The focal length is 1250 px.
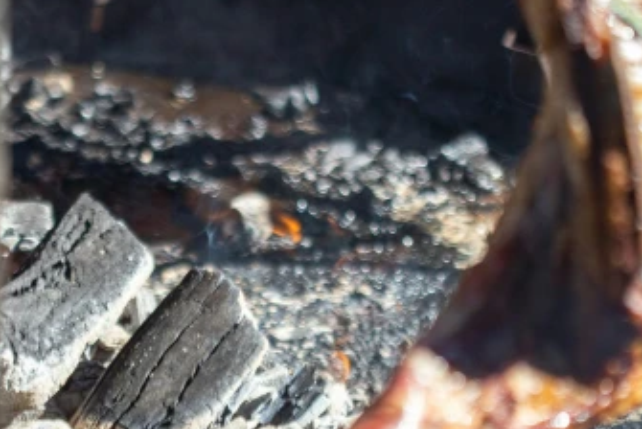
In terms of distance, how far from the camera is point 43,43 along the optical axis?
674cm

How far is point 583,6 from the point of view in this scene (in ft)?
7.23

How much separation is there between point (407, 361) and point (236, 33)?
15.7 ft

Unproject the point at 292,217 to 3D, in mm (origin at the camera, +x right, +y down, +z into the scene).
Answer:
(-134, 15, 5769)

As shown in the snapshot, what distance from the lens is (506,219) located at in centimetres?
237

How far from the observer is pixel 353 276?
17.5 ft

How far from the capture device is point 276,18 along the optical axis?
6909 mm

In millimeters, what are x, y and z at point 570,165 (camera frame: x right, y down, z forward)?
(433, -83, 2240)

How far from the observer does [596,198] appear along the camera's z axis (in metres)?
2.23

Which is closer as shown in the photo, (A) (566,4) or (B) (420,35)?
(A) (566,4)

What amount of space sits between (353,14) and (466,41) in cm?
63

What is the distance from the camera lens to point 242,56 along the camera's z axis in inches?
267

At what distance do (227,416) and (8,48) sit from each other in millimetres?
3361

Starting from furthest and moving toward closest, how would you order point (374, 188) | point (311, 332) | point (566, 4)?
1. point (374, 188)
2. point (311, 332)
3. point (566, 4)

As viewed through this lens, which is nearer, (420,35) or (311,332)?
(311,332)

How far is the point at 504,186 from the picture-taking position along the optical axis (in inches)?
246

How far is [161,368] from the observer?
3905 mm

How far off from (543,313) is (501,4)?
15.6 feet

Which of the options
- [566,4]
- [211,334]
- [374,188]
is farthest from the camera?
[374,188]

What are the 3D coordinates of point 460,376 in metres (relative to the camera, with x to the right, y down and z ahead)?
(0.25, 0.29, 2.28)

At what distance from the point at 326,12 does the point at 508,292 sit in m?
4.77

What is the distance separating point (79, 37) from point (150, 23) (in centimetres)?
39

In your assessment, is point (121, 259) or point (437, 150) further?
point (437, 150)
